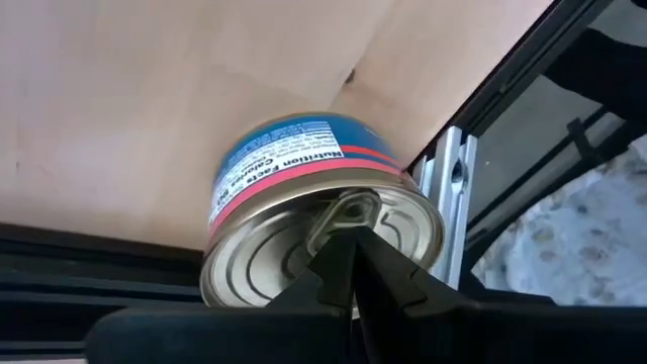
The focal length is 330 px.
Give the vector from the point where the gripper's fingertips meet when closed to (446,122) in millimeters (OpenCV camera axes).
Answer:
(37, -43, 18)

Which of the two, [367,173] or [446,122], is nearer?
[367,173]

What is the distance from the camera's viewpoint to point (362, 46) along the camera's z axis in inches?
3.94

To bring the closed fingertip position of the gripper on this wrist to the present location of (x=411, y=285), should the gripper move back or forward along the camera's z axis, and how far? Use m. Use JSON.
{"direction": "back", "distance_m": 0.044}

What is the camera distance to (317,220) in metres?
0.094

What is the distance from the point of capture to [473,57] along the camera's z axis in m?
0.110

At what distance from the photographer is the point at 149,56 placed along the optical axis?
0.090 meters

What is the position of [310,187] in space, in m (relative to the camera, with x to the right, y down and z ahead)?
(-0.004, 0.001, 0.087)

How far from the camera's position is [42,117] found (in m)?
0.096

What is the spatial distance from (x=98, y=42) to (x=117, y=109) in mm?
20

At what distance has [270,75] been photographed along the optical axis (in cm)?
10.1

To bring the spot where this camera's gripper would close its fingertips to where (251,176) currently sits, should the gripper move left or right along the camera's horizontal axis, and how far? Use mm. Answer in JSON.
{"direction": "left", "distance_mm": 32}

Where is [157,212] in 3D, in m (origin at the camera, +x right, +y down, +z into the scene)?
(-0.067, 0.011, 0.130)

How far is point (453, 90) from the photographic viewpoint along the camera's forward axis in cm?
11.8

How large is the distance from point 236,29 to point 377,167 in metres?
0.055

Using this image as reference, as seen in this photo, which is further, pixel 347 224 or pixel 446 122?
pixel 446 122

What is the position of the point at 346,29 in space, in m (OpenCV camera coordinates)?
(0.006, -0.045, 0.096)

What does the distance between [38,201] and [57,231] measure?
0.016 m

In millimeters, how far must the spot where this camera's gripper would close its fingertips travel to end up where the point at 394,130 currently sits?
46

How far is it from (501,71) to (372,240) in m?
0.078

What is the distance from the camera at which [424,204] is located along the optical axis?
0.339 ft

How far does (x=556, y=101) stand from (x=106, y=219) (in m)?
0.188

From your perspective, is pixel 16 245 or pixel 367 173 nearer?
pixel 367 173

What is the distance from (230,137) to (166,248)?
2.60 inches

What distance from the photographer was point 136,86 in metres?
0.095
